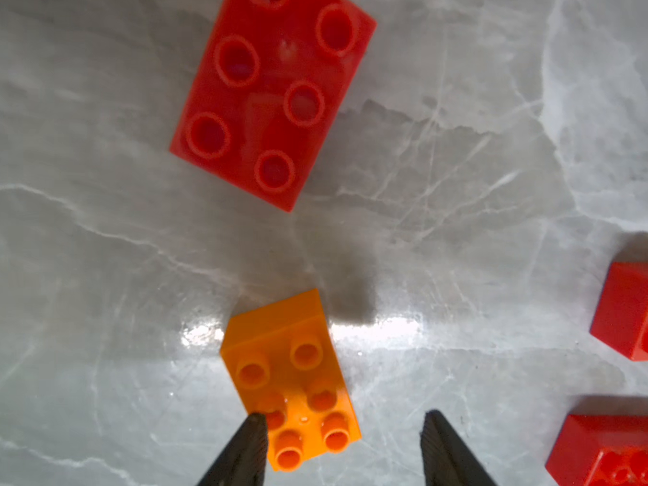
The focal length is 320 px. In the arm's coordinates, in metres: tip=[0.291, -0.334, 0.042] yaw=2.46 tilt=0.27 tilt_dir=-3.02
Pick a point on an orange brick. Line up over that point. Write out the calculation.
Orange brick: pixel (288, 379)
Spot straight below the gripper: (338, 413)
Gap right in the image ≈ -0.015 m
Gap up in the image ≈ 0.012 m
Image right, in the arm's axes = (cos(yaw), sin(yaw)) = (cos(2.46), sin(2.46)) = (-0.777, 0.630)
Image up, in the arm's axes = (-sin(yaw), cos(yaw)) = (-0.630, -0.777)
Move = gap right × image right + gap up × image up = -0.015 × (-0.777, 0.630) + 0.012 × (-0.630, -0.777) = (0.004, -0.019) m
Target = tip + move = (0.291, -0.334) + (0.004, -0.019) = (0.295, -0.353) m
Length of the move = √(0.004² + (-0.019)²) = 0.019 m
Lined up to begin with (within 0.02 m)? 0.019 < 0.02, so yes
